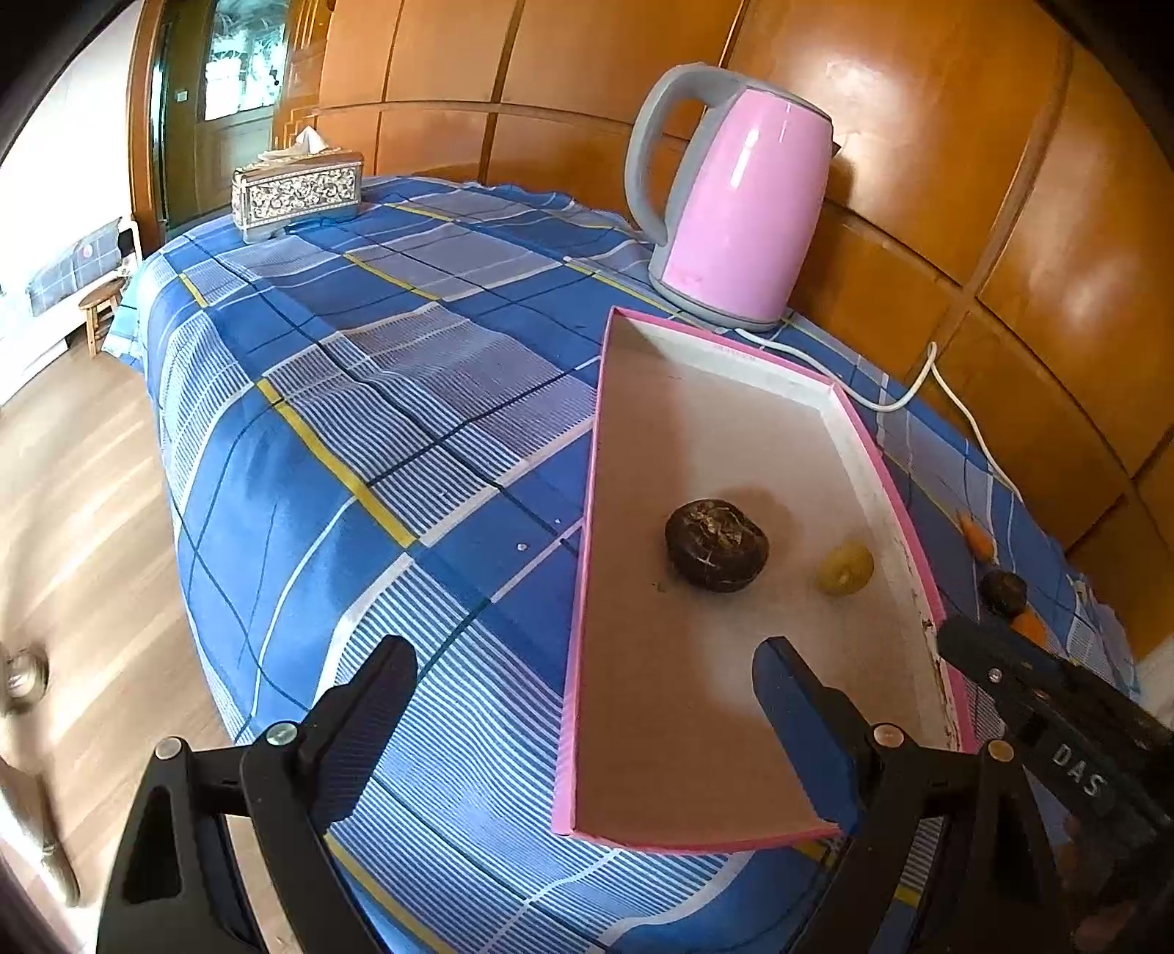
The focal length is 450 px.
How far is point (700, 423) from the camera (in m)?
0.264
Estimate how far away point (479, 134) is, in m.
0.570
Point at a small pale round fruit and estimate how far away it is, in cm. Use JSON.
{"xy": [845, 571], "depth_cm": 18.5}
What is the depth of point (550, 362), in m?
0.278
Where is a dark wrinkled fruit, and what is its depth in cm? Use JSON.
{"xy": [719, 548], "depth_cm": 17.3}
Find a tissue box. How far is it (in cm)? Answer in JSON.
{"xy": [275, 194], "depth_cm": 33.8}
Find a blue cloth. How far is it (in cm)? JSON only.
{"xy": [373, 395], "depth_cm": 21.8}
